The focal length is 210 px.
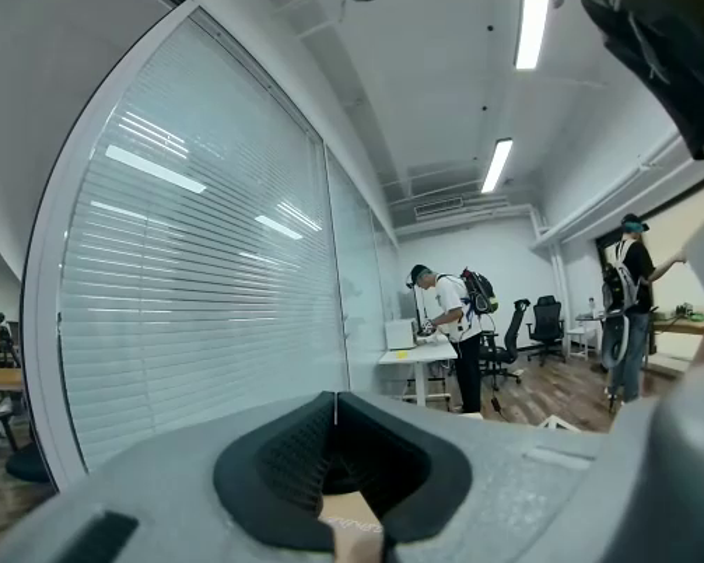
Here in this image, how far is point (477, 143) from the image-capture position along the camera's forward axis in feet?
8.647

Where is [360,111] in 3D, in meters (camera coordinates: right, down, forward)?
(0.132, -2.019, 2.151)

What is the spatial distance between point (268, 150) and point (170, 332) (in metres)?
0.777

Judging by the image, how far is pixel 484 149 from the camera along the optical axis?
274.8 cm

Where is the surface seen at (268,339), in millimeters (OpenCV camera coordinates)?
(-256, 178, 602)

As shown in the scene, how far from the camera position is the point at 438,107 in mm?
2046

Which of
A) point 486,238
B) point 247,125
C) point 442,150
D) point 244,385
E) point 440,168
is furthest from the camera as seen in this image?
point 486,238

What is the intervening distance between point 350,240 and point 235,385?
4.038 feet

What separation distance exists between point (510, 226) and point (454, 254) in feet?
4.311

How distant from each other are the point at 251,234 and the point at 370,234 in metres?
1.661

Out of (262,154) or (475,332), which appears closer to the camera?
(262,154)

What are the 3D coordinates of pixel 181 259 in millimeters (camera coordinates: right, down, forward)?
(-376, -52, 385)

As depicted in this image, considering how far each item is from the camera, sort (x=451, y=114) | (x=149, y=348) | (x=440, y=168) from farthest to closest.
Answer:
(x=440, y=168) → (x=451, y=114) → (x=149, y=348)

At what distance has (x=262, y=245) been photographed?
65.9 cm

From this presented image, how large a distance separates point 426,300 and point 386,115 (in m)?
3.282

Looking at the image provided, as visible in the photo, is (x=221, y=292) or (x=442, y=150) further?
(x=442, y=150)

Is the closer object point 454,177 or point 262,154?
point 262,154

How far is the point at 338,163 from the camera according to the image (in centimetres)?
154.0

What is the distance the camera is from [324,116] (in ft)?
4.608

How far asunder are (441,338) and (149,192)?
256.7cm

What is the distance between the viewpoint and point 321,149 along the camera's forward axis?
1.280 metres

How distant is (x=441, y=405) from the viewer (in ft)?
7.204

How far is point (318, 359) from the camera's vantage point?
33.67 inches
